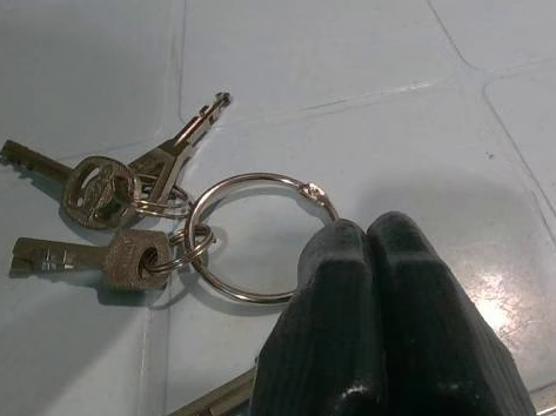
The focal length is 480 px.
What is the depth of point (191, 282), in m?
0.112
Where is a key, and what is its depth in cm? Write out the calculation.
Position in the image: (121, 261)
Edge pixels: (12, 260), (167, 260)
Apparent size = 167 - 12 = 155 px
Actual size: about 3.9 cm
Depth = focal length * actual size / apparent size = 480 * 3.9 / 155 = 12.1 cm
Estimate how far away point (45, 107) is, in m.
0.153
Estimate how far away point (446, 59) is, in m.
0.174
